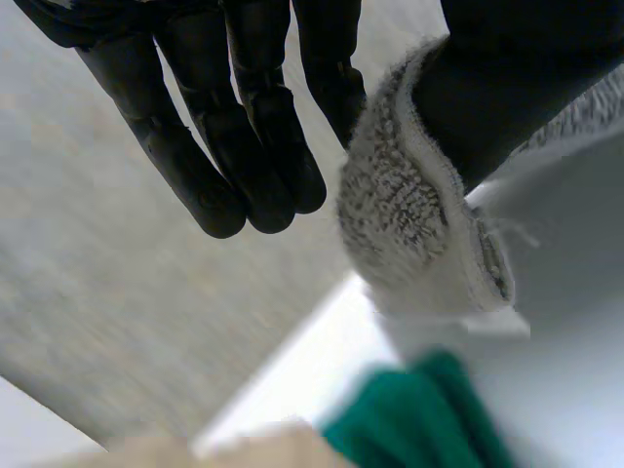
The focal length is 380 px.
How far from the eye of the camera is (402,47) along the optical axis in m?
0.616

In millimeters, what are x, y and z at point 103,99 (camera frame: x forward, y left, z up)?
(508, 280, 184)

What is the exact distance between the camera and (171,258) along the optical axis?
21.49 inches

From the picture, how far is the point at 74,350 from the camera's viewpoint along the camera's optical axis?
52.2cm

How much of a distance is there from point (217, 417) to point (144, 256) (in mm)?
269

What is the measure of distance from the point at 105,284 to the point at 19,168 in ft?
0.600

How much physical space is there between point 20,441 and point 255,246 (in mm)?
373

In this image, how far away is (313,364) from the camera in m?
0.549

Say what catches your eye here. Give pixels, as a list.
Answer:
- towel (409, 214)

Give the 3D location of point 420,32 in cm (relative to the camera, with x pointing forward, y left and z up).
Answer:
(62.2, -17.7, 33.6)

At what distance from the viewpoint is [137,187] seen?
0.528 m

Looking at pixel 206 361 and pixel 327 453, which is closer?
pixel 327 453

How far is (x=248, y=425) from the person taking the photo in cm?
55.2

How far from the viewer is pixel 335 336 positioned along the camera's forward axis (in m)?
0.558

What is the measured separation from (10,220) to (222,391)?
372 mm

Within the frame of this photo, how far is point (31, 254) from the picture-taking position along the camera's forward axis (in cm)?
49.9

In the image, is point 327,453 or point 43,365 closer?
point 327,453
